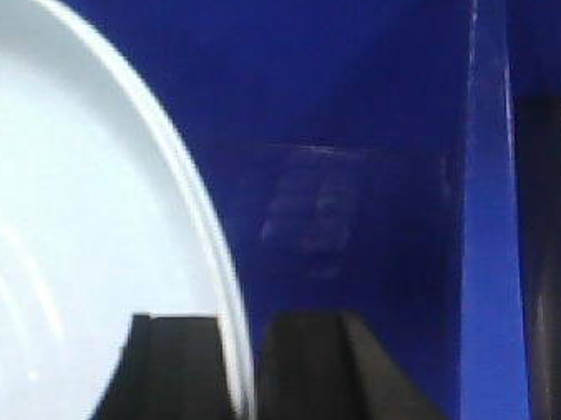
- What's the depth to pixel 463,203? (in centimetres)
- Approximately 30.9 cm.
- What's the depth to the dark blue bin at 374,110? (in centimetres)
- Approximately 60.5 cm.
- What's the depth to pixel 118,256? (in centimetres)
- Approximately 14.7 cm.
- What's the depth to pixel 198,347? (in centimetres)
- Approximately 10.6 cm.
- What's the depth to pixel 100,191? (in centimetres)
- Approximately 14.9 cm.
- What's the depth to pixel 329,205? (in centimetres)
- Approximately 57.8 cm.
